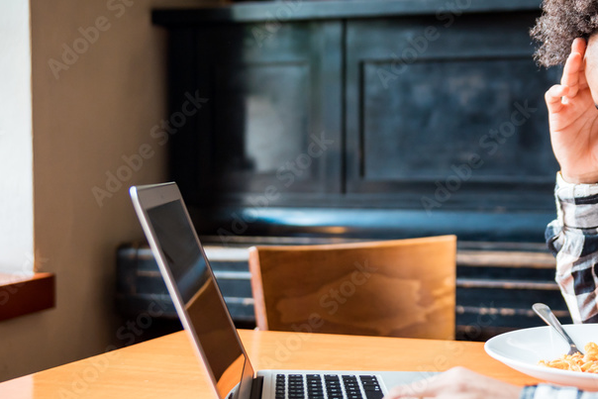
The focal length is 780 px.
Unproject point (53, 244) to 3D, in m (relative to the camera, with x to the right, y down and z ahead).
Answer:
(-0.69, 0.13, 2.29)

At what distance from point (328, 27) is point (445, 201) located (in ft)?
2.23

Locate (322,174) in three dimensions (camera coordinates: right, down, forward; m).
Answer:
(0.08, -0.08, 2.58)

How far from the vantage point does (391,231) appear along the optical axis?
242cm

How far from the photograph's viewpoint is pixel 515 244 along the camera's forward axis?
2.19 meters

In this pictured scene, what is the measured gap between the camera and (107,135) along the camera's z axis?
2.50m

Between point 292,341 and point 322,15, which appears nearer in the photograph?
point 292,341

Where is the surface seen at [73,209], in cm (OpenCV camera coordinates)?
(-66, 3, 237)

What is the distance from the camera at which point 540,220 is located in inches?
89.8

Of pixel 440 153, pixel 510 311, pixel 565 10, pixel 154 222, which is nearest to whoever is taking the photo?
pixel 154 222

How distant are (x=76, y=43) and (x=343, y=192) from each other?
3.05ft

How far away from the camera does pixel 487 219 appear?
2342 millimetres

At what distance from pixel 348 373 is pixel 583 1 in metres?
0.66

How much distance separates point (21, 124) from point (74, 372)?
1.24 metres

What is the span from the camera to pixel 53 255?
2.30 meters

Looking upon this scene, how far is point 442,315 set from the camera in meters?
1.66

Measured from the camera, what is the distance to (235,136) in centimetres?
268

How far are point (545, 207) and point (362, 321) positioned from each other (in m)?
0.93

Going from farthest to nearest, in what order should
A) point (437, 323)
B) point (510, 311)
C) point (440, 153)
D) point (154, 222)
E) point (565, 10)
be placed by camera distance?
point (440, 153)
point (510, 311)
point (437, 323)
point (565, 10)
point (154, 222)

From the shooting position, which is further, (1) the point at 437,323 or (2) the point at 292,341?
(1) the point at 437,323

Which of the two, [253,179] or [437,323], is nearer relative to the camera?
[437,323]

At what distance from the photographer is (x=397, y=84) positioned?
97.9 inches

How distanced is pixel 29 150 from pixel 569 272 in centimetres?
148
